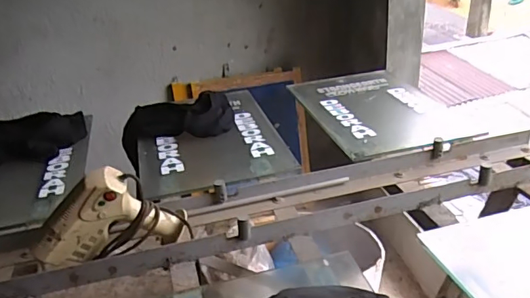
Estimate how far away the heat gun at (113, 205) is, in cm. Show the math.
Edges: (31, 250), (187, 215)
Actual span ≈ 31.8 cm
Span in pixels = √((187 - 31)² + (250 - 215)²) = 160 px
Focal length ≈ 470 px
Depth = focal length · actual span / span in pixels = 470 · 31.8 / 160 = 93.4 cm
